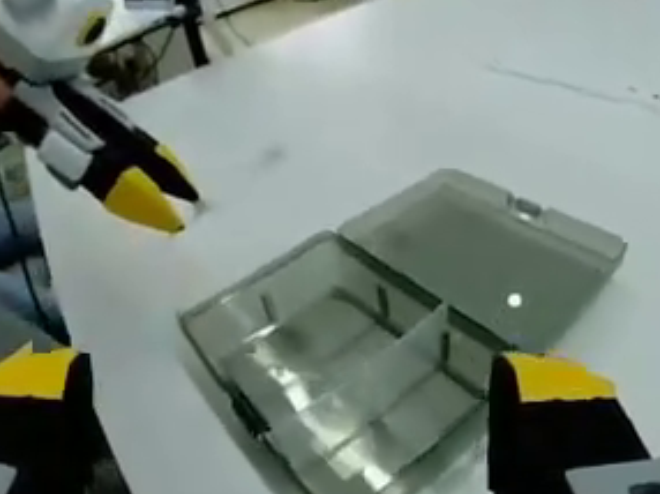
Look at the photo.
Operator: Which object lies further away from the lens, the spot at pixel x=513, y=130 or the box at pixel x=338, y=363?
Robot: spot at pixel x=513, y=130
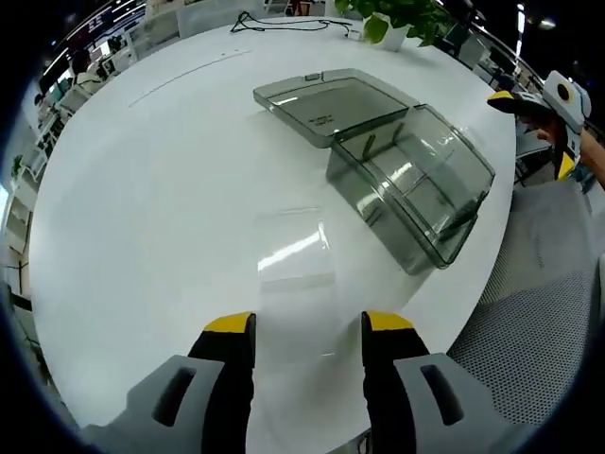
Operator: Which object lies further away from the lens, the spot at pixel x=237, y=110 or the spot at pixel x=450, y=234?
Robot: spot at pixel x=237, y=110
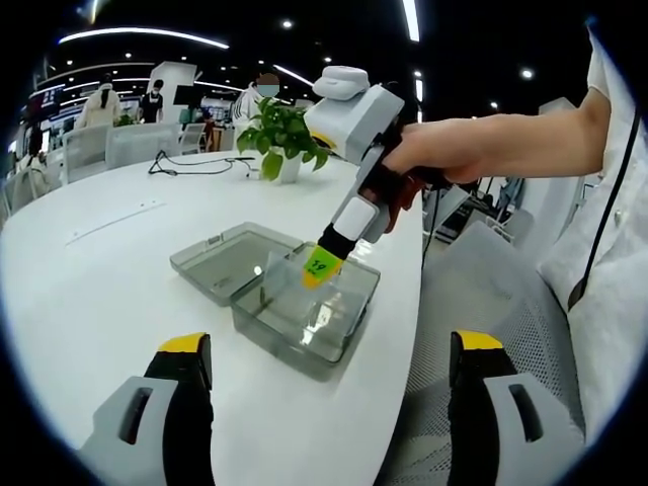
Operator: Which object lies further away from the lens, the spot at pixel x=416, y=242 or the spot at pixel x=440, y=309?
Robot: spot at pixel x=416, y=242
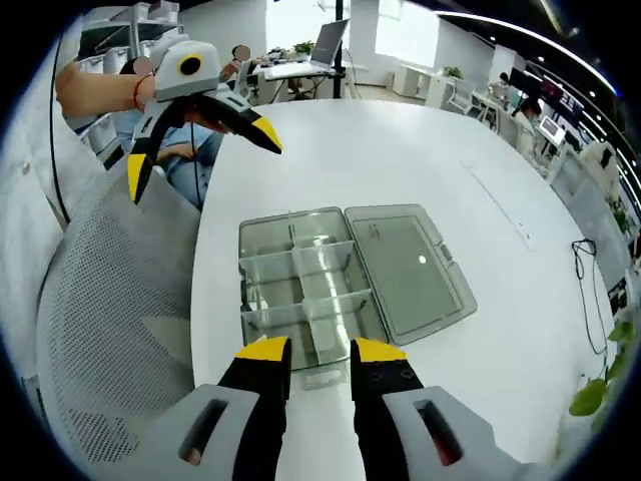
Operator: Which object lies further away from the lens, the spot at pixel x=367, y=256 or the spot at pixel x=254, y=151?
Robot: spot at pixel x=254, y=151
